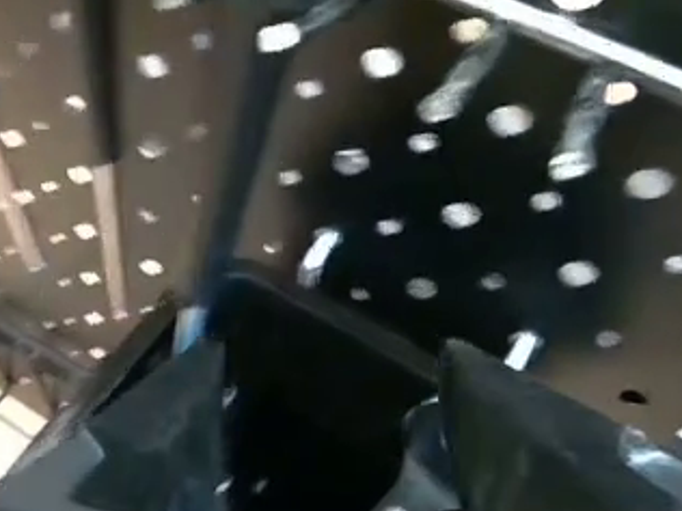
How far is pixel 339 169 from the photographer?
0.138 m

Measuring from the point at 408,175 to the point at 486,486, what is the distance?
0.060 meters

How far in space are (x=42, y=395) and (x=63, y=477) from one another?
1.069ft

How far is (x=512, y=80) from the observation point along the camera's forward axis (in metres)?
0.111

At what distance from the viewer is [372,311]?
0.160 m

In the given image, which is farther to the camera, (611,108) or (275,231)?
(275,231)

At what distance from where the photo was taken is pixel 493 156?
12.2cm

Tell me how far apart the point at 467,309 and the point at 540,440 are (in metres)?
0.072

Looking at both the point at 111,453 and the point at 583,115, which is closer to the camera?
the point at 111,453

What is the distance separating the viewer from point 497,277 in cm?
13.9

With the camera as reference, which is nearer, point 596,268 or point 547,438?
point 547,438

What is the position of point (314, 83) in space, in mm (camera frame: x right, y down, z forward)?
(-5, -32, 128)

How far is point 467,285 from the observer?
0.144 meters

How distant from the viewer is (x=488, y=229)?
13.2cm

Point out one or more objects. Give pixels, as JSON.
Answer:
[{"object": "dark slim rod", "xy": [264, 91]}]

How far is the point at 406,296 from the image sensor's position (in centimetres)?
15.4

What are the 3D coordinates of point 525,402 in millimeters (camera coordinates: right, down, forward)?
(21, 17, 86)

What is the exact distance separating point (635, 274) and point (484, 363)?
1.67 inches
